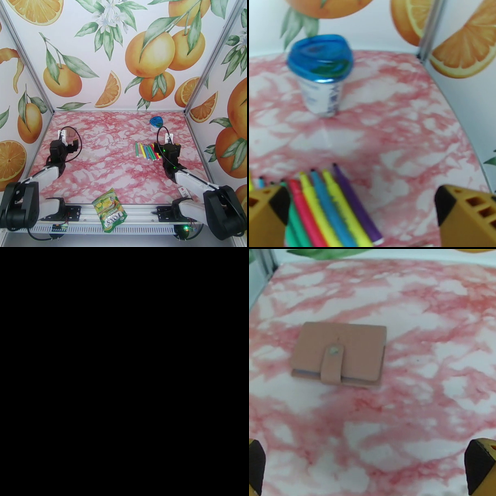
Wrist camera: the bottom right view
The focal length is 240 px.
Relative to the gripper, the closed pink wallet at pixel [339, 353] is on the left.
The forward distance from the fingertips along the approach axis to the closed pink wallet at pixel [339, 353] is 16.0 centimeters.
